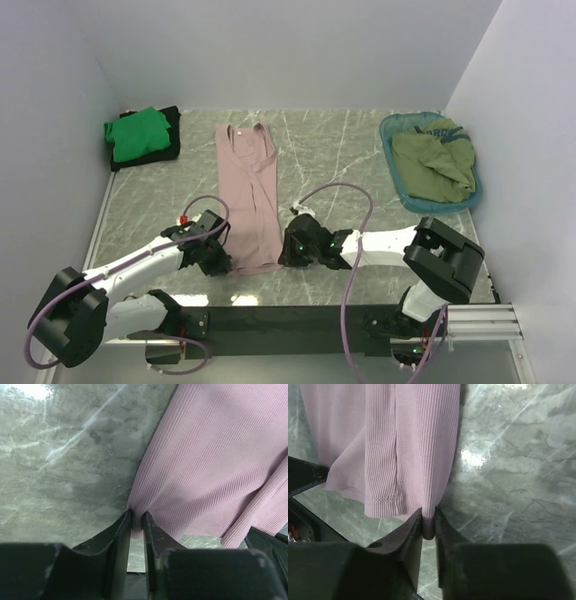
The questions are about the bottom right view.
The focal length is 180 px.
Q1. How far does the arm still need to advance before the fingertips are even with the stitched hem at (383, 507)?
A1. ~0.6cm

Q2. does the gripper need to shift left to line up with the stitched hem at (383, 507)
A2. yes

